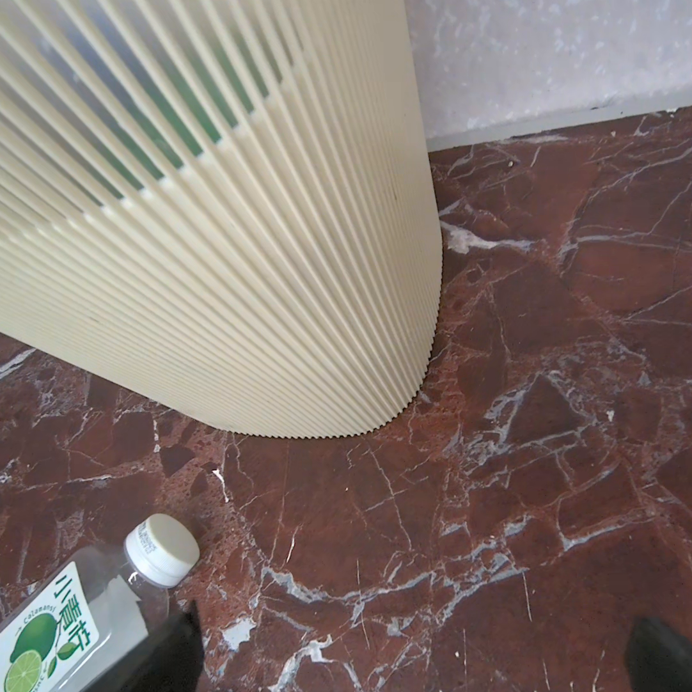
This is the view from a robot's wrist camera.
Query: Which way should the labelled bottle near (73, 630) be pushed to move it toward the middle of the photo, right or left?
Result: Right.
Query: Laying a cloth over one half of the frame, right or left, which half leaves the part of the cream slatted plastic bin near (141, 180) uncovered?
Result: Right.
